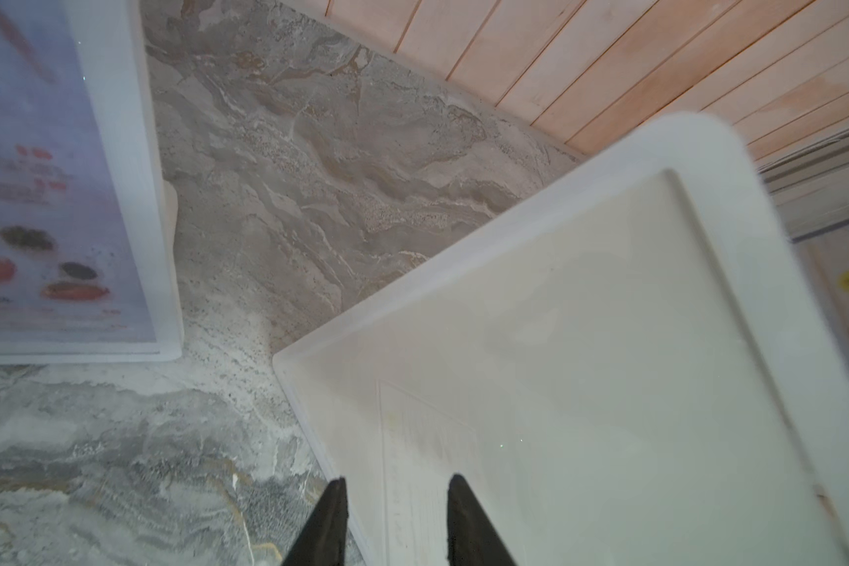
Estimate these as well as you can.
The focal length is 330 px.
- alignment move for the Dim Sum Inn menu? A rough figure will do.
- Left by 13 cm and up by 4 cm.
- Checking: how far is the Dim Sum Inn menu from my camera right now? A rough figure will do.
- 11 cm.
